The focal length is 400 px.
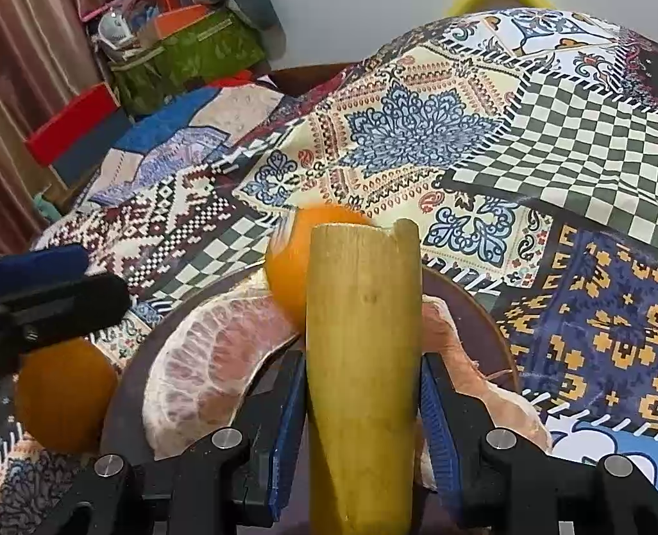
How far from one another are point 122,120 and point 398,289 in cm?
111.5

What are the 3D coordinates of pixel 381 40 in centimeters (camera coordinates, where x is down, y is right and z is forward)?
(-81.4, 17.4, 125.1)

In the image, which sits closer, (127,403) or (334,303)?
(334,303)

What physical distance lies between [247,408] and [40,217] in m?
1.864

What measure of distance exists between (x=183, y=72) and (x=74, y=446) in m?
1.410

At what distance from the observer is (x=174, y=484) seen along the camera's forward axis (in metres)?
0.064

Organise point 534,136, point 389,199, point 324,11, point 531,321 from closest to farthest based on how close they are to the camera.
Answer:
point 531,321 → point 389,199 → point 534,136 → point 324,11

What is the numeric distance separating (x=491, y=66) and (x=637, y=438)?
33.3 centimetres

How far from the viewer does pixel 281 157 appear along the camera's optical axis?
323 millimetres

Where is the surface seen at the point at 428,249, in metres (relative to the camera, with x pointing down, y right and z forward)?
(-0.010, 0.058, 0.230)

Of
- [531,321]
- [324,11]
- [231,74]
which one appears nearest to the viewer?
[531,321]

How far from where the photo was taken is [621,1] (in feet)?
2.290

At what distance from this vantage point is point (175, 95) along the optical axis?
1.335 meters

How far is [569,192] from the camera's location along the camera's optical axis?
197 millimetres

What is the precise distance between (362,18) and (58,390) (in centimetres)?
143.6

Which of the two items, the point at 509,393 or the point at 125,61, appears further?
the point at 125,61

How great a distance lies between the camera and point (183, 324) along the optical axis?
0.194m

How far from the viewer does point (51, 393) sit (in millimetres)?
153

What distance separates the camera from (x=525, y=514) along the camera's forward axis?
5.2 centimetres

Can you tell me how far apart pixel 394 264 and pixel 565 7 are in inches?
48.74

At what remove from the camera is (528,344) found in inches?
6.35

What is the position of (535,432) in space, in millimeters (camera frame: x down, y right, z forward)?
(55, 68, 111)

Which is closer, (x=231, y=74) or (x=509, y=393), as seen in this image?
(x=509, y=393)
